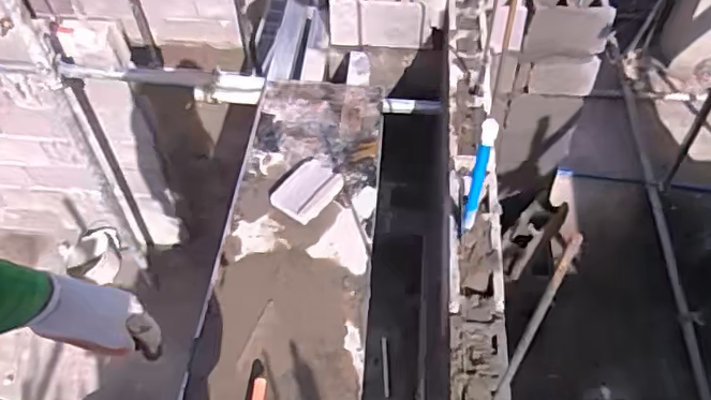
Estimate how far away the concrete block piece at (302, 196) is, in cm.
174.0
